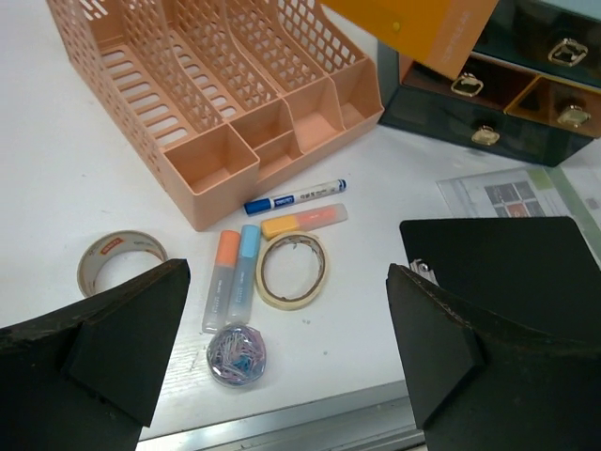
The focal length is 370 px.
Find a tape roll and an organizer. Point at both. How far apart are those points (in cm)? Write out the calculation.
Tape roll: at (310, 240), depth ≈ 45.8 cm
Organizer: at (230, 94), depth ≈ 54.2 cm
Offset across the image ≈ 24.1 cm
Depth offset = 54.2 − 45.8 = 8.4 cm
Straight-line distance = √(offset across the image² + depth offset²) = √(24.1² + 8.4²) = 25.5 cm
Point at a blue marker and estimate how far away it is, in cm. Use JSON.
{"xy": [334, 187], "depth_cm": 50.0}
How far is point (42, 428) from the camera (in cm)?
7.0
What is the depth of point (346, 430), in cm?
38.8
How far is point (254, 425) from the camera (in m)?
0.369
